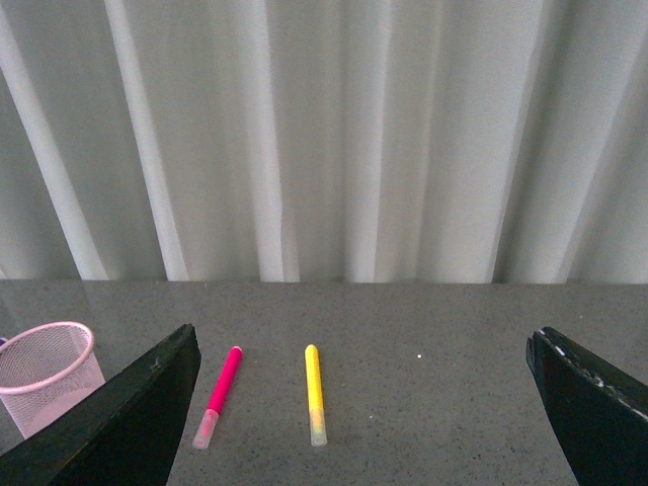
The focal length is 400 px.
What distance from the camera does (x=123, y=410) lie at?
0.07m

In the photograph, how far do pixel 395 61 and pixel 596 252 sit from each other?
17.75 inches

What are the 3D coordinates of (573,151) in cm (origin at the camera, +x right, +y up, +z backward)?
(33.4, 13.0, -53.6)

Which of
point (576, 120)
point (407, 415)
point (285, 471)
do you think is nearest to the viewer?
point (285, 471)

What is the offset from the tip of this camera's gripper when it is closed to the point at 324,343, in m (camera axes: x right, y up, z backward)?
(-0.008, -0.101, -0.420)

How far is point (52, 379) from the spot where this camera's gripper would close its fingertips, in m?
0.34

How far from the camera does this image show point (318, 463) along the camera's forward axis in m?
0.37

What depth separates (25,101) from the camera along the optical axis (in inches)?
19.84

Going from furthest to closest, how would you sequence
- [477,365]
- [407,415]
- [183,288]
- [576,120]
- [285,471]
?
1. [183,288]
2. [576,120]
3. [477,365]
4. [407,415]
5. [285,471]

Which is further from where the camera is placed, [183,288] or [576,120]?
[183,288]

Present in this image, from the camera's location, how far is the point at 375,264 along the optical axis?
0.63 m

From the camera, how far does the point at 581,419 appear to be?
3.17 inches

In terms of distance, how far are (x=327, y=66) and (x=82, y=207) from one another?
40.6cm

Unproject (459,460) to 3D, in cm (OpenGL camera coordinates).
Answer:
(12.6, -19.8, -37.4)

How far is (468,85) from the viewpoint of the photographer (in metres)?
0.51

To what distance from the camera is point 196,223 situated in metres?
0.61

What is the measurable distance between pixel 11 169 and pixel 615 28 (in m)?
0.83

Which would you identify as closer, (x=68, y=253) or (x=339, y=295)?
(x=339, y=295)

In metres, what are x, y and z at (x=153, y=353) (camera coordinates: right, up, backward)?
(-0.036, -0.023, -0.086)

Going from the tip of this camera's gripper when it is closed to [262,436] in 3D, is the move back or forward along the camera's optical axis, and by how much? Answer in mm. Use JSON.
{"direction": "forward", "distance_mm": 298}

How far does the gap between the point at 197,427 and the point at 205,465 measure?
43 millimetres

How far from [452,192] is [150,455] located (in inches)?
22.33

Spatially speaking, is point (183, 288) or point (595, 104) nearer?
point (595, 104)

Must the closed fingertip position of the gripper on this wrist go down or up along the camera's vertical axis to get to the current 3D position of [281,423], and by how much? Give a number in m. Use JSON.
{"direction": "down", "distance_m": 0.158}

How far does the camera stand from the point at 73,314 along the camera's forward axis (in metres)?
0.58

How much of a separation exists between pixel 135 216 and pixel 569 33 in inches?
26.16

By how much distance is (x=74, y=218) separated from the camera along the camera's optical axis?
59.5cm
